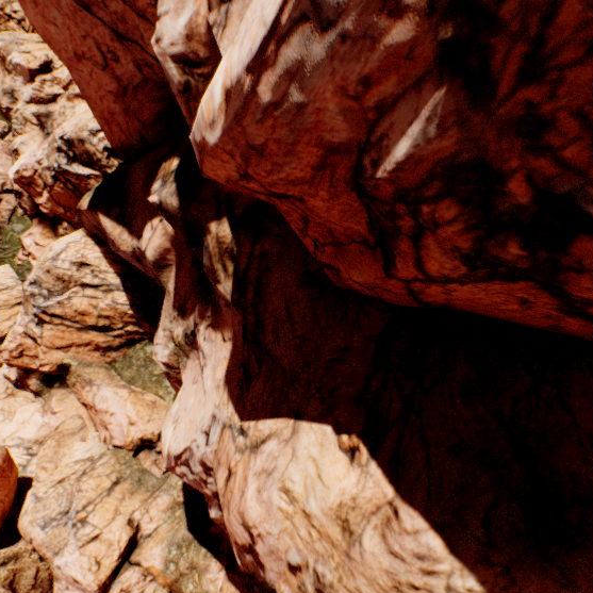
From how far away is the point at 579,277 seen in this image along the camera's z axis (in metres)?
4.19

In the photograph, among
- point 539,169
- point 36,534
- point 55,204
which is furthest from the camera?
point 55,204

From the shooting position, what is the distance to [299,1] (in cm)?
493

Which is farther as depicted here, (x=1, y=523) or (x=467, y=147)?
(x=1, y=523)

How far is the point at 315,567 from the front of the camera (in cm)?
820

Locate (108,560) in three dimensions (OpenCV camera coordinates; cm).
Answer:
(-1121, 1572, 1967)

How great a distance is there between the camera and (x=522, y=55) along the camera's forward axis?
3.67 metres

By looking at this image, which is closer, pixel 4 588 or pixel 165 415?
pixel 4 588

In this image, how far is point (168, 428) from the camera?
17040 millimetres

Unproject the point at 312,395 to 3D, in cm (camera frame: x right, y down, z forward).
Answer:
(47, 295, 999)

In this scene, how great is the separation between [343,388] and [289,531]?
400cm

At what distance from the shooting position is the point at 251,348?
12789mm

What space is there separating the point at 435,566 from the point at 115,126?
29.5 metres

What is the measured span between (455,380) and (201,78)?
36.9ft

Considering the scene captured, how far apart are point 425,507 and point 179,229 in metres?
13.6

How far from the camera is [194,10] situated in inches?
393

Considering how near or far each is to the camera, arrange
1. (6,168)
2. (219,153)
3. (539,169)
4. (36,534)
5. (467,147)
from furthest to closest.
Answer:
(6,168) > (36,534) > (219,153) > (467,147) > (539,169)

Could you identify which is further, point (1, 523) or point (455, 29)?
point (1, 523)

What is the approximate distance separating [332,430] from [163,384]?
2178 centimetres

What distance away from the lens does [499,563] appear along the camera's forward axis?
6.34 m

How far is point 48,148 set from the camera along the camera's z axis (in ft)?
95.6

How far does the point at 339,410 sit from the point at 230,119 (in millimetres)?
7343

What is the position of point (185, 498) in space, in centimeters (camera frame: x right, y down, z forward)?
(-744, 1360, 2237)
